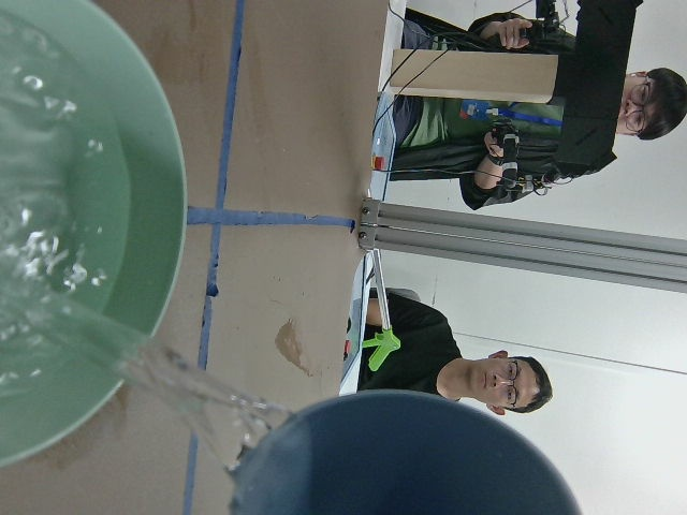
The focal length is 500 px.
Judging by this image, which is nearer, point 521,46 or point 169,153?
point 169,153

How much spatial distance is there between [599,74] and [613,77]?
32mm

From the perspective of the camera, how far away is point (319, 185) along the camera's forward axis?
0.48m

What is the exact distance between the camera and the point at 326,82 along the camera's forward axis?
1.510ft

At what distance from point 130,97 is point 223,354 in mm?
209

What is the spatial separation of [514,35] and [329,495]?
146.8cm

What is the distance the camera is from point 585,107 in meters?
1.17

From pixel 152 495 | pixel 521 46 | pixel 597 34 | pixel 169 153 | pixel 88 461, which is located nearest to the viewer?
pixel 169 153

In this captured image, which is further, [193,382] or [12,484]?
[193,382]

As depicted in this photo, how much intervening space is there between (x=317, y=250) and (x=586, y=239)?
0.33 meters

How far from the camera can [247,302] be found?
359 mm

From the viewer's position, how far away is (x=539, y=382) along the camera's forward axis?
5.166ft

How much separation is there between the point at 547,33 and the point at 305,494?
1.45m

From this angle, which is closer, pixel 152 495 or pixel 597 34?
pixel 152 495

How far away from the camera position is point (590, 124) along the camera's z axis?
1174 millimetres

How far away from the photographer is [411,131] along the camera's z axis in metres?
1.54

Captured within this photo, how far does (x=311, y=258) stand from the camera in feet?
1.62

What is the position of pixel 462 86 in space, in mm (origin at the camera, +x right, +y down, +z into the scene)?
(292, -423, 1238)

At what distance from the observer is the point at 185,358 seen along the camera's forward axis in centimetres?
28.3

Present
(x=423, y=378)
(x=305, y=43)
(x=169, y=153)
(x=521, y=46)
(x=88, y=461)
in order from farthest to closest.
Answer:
(x=423, y=378), (x=521, y=46), (x=305, y=43), (x=88, y=461), (x=169, y=153)

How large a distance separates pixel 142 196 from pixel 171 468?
7.23 inches

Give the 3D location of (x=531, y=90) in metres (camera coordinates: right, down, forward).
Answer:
(0.452, -0.400, 1.201)

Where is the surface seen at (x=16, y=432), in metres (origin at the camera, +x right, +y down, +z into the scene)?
(-0.089, 0.048, 0.135)
